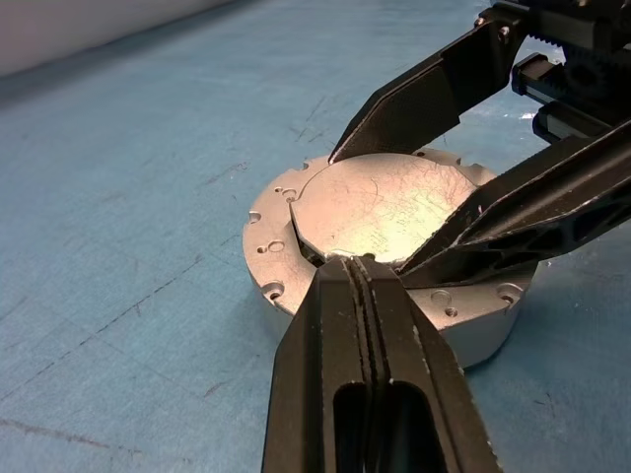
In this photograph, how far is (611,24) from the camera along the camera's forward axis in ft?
0.298

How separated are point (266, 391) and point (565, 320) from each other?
104 mm

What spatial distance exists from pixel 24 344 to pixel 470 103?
189mm

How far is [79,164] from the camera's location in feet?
0.836

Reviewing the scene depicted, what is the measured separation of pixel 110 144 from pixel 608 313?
29.9cm

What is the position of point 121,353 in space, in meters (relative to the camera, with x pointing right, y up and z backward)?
(-0.070, -0.042, -0.141)

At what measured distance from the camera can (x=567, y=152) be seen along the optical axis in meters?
0.086

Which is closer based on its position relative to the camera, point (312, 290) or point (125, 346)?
point (312, 290)

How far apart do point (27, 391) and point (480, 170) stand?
0.171 meters

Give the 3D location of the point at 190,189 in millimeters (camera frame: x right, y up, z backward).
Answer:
(-69, 28, -218)

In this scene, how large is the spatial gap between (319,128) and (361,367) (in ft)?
0.716

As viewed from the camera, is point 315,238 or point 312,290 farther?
point 315,238

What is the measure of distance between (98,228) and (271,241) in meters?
0.124

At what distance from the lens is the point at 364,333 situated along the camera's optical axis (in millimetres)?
70

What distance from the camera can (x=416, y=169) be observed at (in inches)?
5.07

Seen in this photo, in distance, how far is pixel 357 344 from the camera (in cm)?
6.5

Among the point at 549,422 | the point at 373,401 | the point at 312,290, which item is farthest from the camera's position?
the point at 549,422

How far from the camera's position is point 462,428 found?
0.054m

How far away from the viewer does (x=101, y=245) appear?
0.189 metres

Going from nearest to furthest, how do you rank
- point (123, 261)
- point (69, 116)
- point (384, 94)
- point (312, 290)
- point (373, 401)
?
point (373, 401) → point (312, 290) → point (384, 94) → point (123, 261) → point (69, 116)

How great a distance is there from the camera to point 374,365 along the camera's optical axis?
63mm

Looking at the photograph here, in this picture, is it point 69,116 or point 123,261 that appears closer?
point 123,261

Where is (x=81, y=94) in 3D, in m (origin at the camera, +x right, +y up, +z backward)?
(-0.219, 0.137, -0.361)
